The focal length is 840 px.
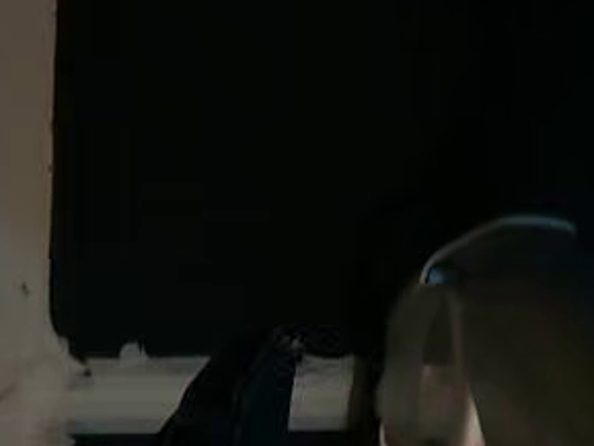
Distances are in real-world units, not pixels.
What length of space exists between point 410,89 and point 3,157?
282 mm

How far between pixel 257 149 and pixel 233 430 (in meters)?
0.514

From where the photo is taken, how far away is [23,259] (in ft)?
2.009

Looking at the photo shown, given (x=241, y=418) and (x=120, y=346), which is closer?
(x=241, y=418)

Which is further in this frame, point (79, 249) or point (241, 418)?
point (79, 249)

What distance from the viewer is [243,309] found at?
61.8cm

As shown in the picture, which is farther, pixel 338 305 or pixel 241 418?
pixel 338 305

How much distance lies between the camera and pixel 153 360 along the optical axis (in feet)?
2.049

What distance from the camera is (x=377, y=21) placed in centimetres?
58.5

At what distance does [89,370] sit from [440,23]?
0.353 m

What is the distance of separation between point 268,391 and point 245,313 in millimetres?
524

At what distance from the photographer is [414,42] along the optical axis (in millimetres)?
586

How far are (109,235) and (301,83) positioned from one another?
0.561ft

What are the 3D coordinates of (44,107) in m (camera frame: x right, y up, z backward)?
(-0.169, 0.078, -0.594)

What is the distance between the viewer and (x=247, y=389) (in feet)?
0.301

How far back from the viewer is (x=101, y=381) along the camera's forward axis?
2.059 ft

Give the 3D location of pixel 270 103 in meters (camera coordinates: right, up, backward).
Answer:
(-0.017, 0.082, -0.589)

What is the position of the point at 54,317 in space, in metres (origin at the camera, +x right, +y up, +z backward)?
(-0.169, -0.067, -0.619)

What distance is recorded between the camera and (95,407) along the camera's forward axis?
63.1 centimetres

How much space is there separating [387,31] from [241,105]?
0.114 metres

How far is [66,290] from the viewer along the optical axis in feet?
2.023
